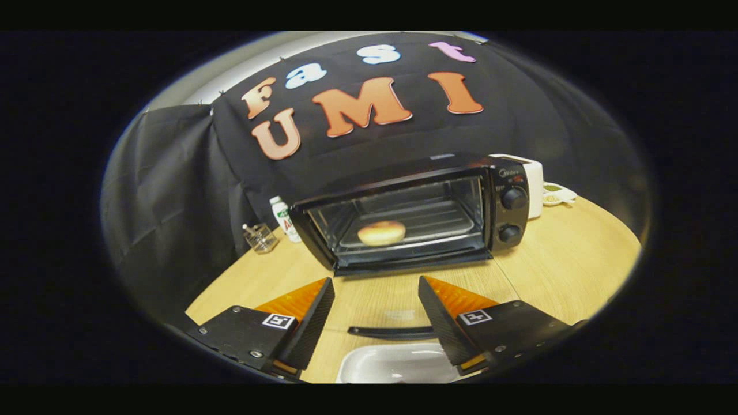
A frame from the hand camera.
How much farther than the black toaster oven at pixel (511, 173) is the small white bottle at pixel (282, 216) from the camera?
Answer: 42 cm
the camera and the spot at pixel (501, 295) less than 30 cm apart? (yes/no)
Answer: yes
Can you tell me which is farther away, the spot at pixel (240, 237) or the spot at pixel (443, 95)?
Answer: the spot at pixel (240, 237)
